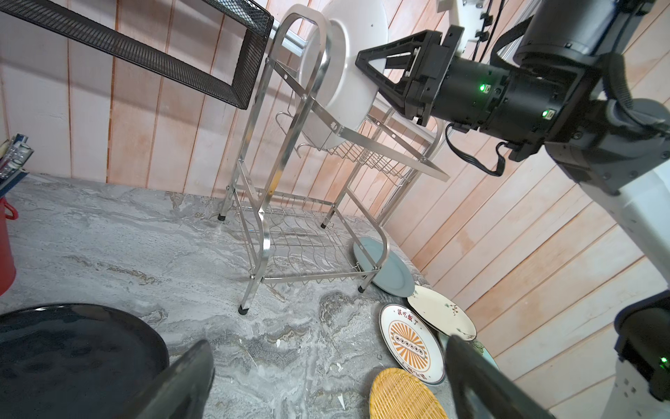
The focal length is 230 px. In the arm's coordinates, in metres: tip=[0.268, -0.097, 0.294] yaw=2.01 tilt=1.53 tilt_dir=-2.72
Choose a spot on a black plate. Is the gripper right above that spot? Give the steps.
Black plate: pixel (82, 355)
Going straight down, the gripper lands: below the picture
Offset right in the picture ≈ -0.174 m
Offset up in the picture ≈ 0.105 m
Picture right, in the arm's axes = (cos(yaw), sin(yaw)) = (cos(2.01), sin(2.01)) = (-0.425, 0.905)
Picture up, in the arm's axes = (-sin(yaw), cos(yaw)) = (-0.905, -0.425)
Move = offset right × picture right + offset up × picture up = -0.174 × (-0.425, 0.905) + 0.105 × (-0.905, -0.425) = (-0.021, -0.202) m
Target = tip + move = (0.268, -0.097) + (-0.021, -0.202) = (0.247, -0.299) m
Distance to move = √((-0.021)² + (-0.202)²) = 0.203 m
Lined up (within 0.02 m)? 0.203 ≥ 0.02, so no
